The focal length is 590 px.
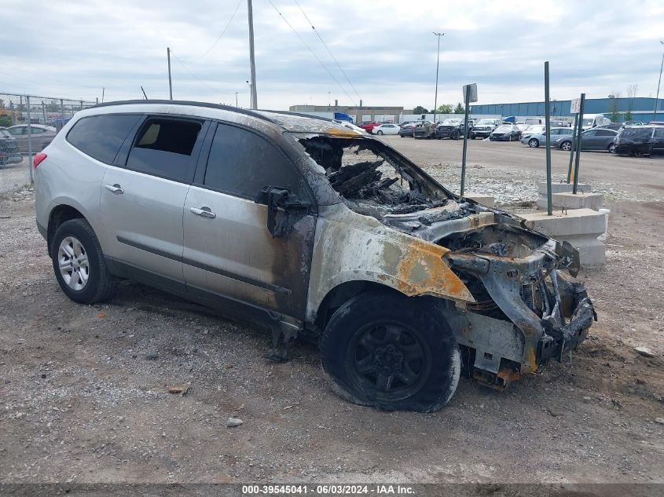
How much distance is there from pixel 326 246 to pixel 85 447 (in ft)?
6.22

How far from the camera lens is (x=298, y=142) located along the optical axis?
14.4ft

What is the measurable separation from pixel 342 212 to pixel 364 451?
155cm

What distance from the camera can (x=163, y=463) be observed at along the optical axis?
327 centimetres

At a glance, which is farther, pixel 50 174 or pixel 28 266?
pixel 28 266

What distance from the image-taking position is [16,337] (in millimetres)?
4926

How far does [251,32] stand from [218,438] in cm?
2259

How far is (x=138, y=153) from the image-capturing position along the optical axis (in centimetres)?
504

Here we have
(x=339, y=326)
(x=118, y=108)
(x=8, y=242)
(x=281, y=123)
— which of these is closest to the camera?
(x=339, y=326)

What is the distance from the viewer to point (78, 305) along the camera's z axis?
18.3ft

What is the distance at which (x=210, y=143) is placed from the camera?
462 cm

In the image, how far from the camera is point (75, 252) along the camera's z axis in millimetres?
5477

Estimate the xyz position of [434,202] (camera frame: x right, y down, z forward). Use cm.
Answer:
(88, -40, 505)

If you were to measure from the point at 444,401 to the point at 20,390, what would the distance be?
285 centimetres

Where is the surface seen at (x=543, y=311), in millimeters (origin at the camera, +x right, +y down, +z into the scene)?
(1494, 444, 4160)

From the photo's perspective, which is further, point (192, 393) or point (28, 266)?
point (28, 266)

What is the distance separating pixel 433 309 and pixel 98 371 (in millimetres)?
2492

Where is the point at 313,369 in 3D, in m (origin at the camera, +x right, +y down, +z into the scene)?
(-0.14, 0.91, 4.44)

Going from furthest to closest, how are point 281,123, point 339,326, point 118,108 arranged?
point 118,108 → point 281,123 → point 339,326

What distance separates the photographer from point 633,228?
1023 centimetres

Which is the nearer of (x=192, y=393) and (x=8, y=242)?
(x=192, y=393)

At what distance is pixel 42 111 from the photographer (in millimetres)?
15078

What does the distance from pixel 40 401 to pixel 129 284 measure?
236 cm
